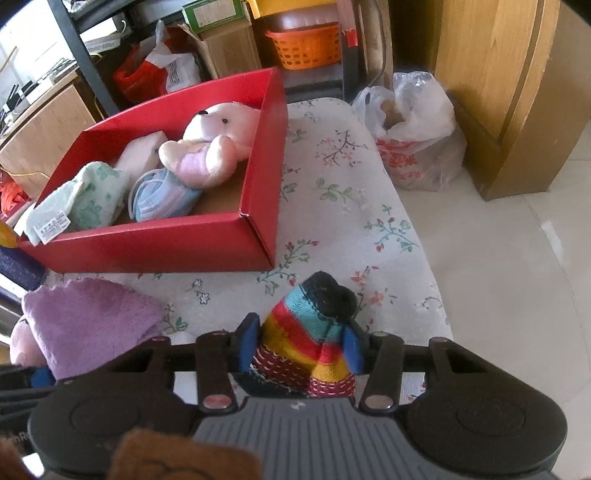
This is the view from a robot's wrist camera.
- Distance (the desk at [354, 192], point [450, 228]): 37.7 cm
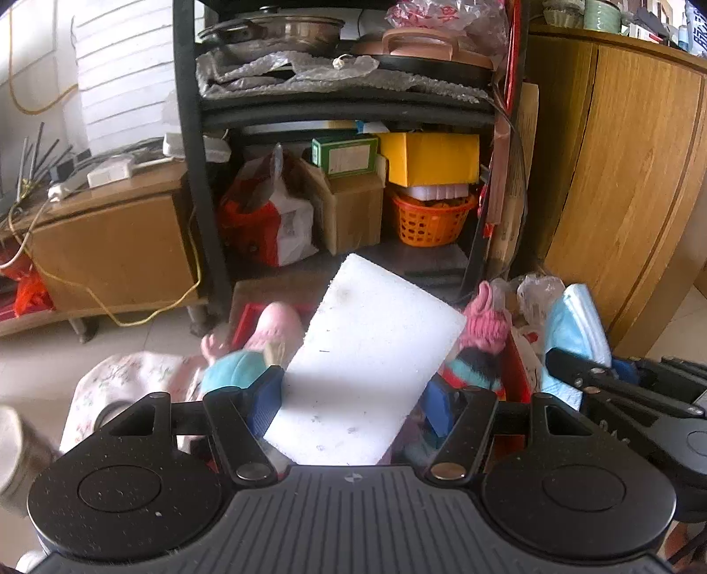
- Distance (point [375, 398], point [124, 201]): 58.7 cm
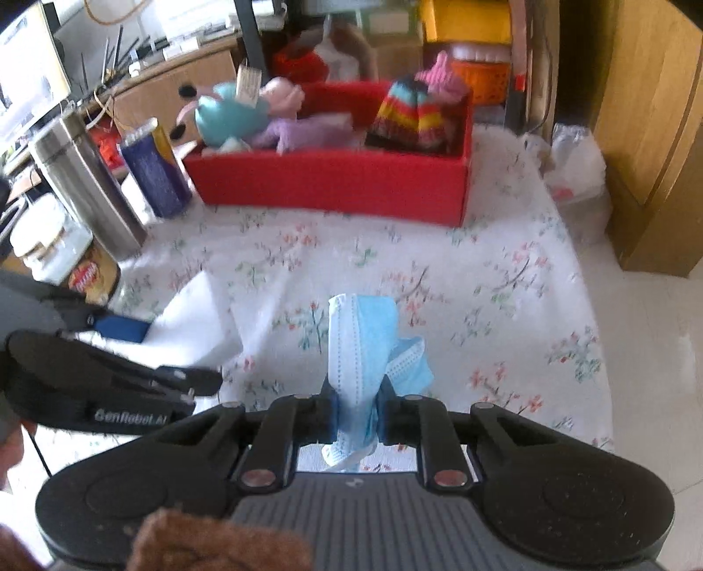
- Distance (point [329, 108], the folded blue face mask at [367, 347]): 37.0 cm
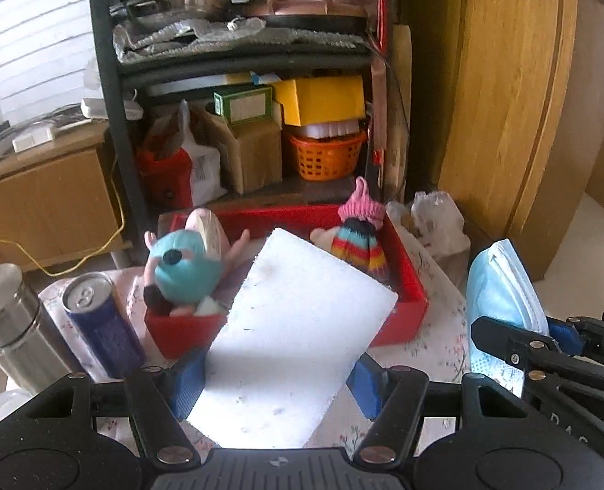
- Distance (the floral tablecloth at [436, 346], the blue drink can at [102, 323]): 34.7 cm
